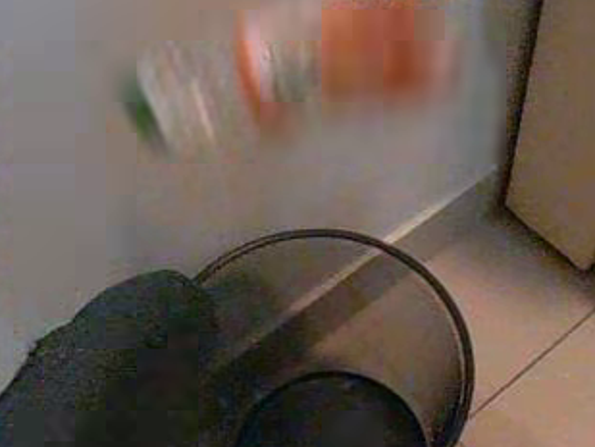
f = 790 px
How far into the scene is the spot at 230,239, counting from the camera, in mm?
approximately 676 mm
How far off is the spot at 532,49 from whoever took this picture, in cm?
approximately 78.8 cm
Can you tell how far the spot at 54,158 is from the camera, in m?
approximately 0.489 m
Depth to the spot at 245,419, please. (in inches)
approximately 32.5 in
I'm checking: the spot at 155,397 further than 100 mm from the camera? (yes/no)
no
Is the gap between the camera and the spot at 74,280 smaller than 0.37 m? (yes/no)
no
